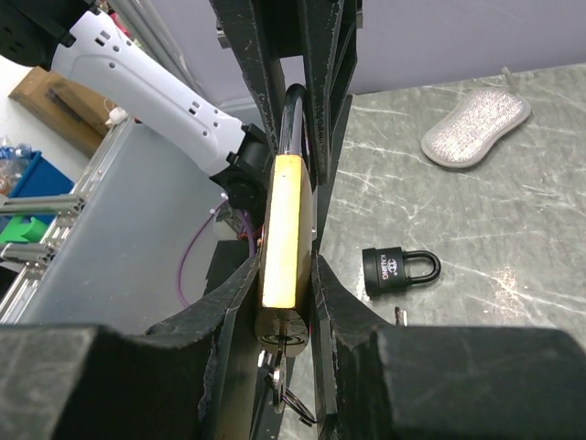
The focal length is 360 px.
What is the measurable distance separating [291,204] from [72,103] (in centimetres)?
236.2

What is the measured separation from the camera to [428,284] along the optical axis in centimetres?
41.8

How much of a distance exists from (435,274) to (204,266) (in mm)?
330

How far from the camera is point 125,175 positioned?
0.764 metres

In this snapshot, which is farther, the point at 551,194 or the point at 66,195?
the point at 66,195

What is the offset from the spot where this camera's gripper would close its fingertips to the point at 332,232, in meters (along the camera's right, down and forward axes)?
(0.052, 0.001, 0.356)

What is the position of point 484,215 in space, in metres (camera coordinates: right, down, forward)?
(0.227, -0.003, 0.439)

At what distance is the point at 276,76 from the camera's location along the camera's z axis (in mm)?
159

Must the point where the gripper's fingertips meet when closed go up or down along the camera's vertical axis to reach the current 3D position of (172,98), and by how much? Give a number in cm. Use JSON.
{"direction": "up", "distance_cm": 14.6}

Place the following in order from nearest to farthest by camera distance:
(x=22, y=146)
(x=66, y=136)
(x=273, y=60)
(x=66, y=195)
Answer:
(x=273, y=60), (x=66, y=195), (x=22, y=146), (x=66, y=136)

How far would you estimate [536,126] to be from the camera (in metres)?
0.480

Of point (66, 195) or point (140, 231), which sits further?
point (66, 195)

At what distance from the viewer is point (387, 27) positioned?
563 millimetres

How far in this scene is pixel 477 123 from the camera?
1.624ft

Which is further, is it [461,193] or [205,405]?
[461,193]

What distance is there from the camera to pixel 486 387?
30 mm

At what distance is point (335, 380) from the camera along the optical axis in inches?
2.02

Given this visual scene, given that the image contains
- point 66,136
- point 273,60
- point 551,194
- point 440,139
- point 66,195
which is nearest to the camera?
point 273,60

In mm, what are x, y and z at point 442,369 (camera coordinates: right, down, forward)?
(12, 13, 31)

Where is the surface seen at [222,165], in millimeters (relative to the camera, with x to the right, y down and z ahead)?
(-92, -62, 427)

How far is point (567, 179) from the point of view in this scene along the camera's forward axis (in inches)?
16.83

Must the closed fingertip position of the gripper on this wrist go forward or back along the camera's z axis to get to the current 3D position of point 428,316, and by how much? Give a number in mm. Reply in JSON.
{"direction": "forward", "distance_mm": 250}

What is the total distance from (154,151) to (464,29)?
24.64 inches

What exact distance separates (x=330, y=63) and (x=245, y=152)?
29.9cm

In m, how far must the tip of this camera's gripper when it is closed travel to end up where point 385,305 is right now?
0.306

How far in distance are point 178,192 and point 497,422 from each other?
0.689m
